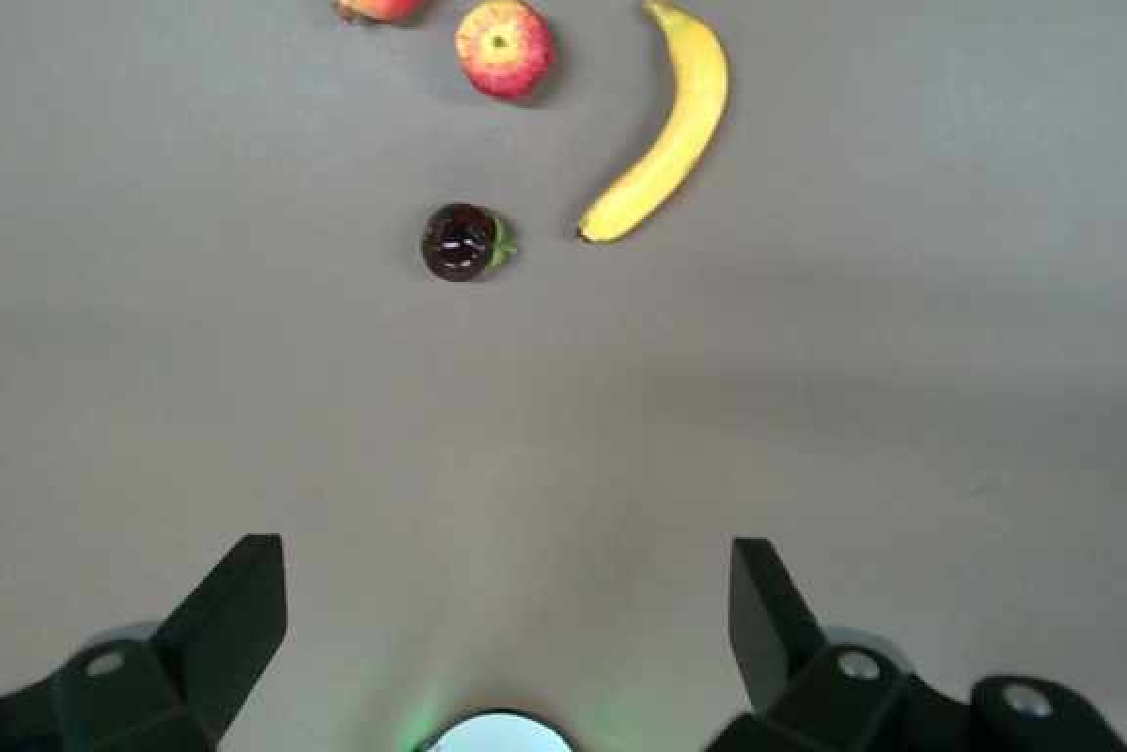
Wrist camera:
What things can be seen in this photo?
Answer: There is a banana, a red and yellow apple, a dark shiny round item with a stem, a partly visible reddish fruit, a white rounded object at the bottom edge and two black gripper jaws, all over a grey surface.
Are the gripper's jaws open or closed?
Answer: The gripper's jaws are open.
Edge to edge, how wide is the apple at [503, 47] in meters? Answer in JSON.
Answer: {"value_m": 0.069}
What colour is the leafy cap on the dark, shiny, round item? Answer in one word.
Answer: Green
Range to the banana at [670, 128] in meters? Answer in JSON.
Answer: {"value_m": 0.566}
